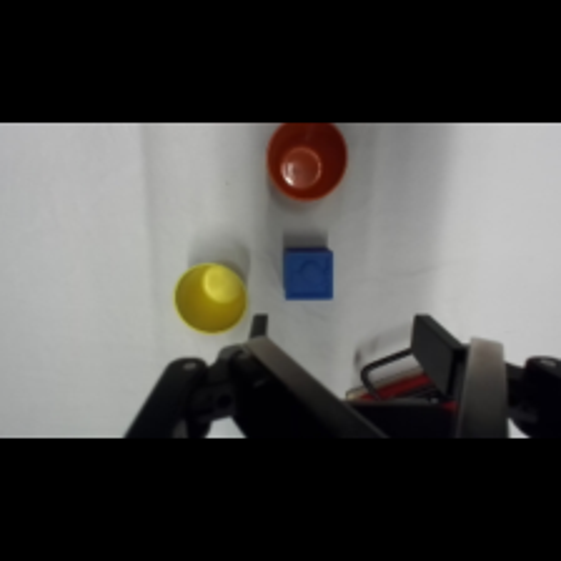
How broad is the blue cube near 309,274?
To fit around the blue cube near 309,274, the fingers should spread 5.6 centimeters.
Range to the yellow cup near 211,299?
Along the camera's viewing axis, the yellow cup near 211,299 is 40.6 centimeters out.
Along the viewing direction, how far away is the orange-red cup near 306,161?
The depth of the orange-red cup near 306,161 is 37.1 centimeters.
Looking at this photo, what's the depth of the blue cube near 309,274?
Seen from the camera, the blue cube near 309,274 lies at a depth of 36.0 centimeters.
